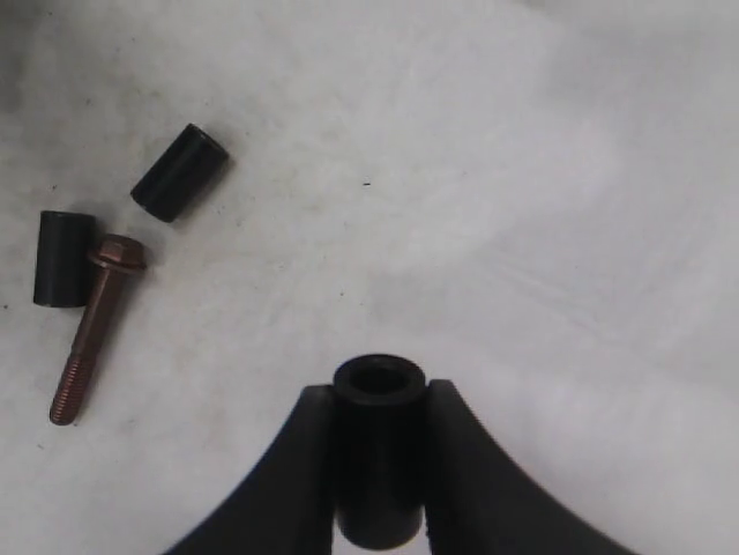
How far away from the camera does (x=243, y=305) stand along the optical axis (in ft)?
0.690

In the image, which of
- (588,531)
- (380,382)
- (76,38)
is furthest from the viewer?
(76,38)

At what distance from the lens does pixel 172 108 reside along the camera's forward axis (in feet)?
0.668

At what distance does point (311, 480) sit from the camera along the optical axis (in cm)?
8.2

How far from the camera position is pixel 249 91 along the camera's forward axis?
0.204 metres

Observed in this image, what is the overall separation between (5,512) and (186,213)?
133 mm

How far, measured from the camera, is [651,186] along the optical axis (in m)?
0.209

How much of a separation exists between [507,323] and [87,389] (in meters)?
0.158

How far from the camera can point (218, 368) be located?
0.695 feet

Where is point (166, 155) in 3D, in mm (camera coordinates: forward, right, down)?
(191, -69, -33)

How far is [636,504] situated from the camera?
21.9cm

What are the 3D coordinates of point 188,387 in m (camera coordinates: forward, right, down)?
(0.212, -0.069, 0.050)

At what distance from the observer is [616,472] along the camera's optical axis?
0.714ft

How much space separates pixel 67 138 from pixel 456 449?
0.182m

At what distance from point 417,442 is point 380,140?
4.98 inches

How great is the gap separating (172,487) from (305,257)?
0.329 ft

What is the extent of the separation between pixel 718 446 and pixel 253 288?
0.610 ft

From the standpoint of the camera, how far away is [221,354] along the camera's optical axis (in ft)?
0.694

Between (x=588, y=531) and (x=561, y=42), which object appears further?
(x=561, y=42)

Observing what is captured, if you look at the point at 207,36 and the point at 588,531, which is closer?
the point at 588,531

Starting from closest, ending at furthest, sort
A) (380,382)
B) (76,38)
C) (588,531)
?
(588,531)
(380,382)
(76,38)

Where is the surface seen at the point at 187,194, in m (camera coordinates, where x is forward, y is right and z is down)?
(0.196, -0.064, -0.020)
